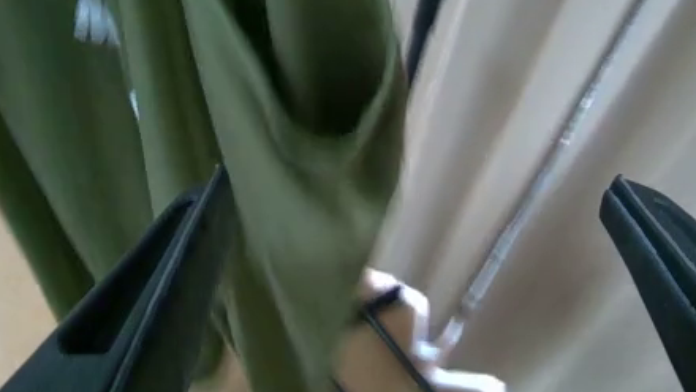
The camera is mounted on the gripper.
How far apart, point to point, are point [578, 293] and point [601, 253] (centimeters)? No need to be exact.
approx. 10 centimeters
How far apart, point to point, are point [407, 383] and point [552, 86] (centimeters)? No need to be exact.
approx. 69 centimeters
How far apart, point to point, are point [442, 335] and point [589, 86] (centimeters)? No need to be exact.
approx. 68 centimeters
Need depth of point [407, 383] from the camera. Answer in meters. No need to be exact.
approx. 1.07 meters
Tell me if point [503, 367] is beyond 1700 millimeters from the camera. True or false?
false
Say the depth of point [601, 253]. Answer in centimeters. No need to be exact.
approx. 73 centimeters
